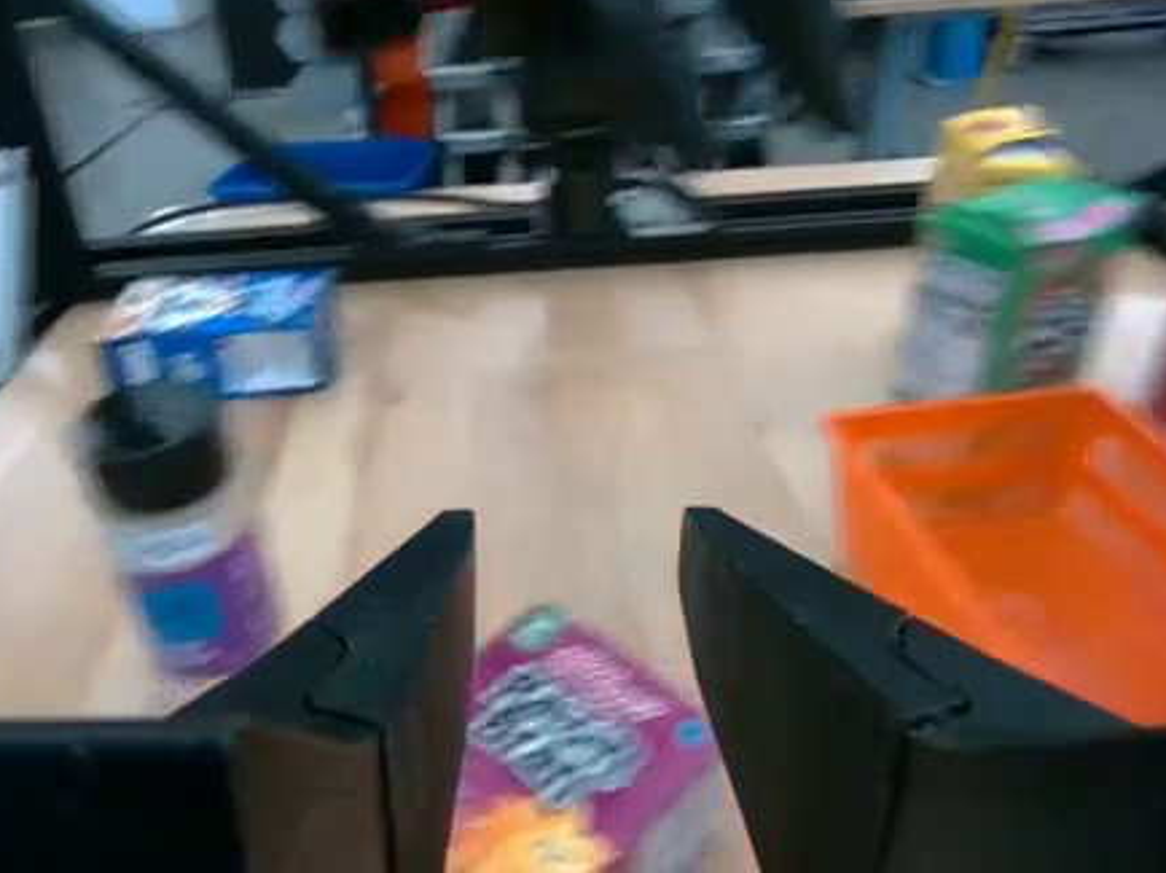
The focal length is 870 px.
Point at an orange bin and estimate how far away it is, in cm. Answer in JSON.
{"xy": [1051, 533], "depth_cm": 34.3}
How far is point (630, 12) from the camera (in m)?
0.192
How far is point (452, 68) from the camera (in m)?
2.065
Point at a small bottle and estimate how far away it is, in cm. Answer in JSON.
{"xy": [154, 447], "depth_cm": 24.4}
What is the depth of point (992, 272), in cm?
31.3
